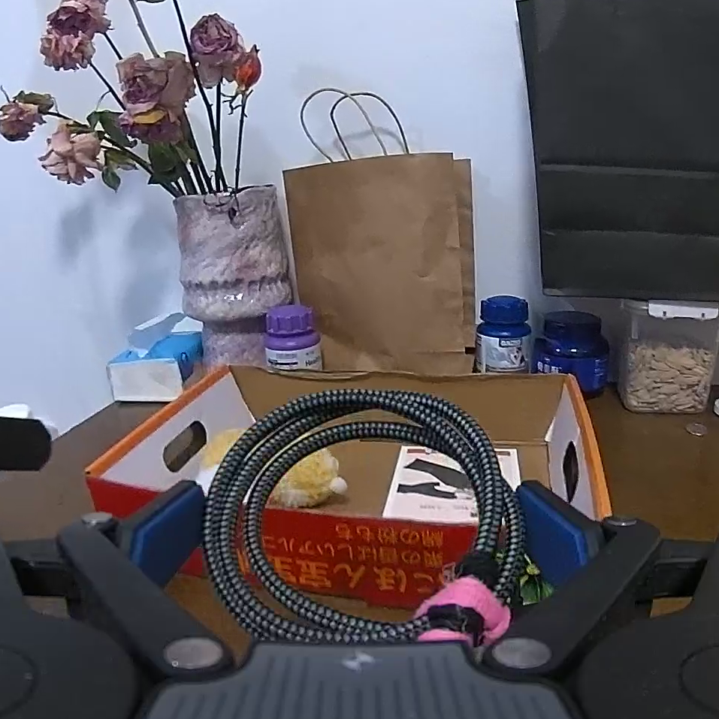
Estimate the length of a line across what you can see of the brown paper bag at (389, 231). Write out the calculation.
Real size ≈ 20.9 cm
Endpoints: (291, 234), (472, 230)
Size in the image = √((472 - 291)² + (234 - 230)²) = 181 px
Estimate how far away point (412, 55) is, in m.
0.576
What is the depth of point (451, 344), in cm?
59.9
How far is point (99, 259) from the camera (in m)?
0.801
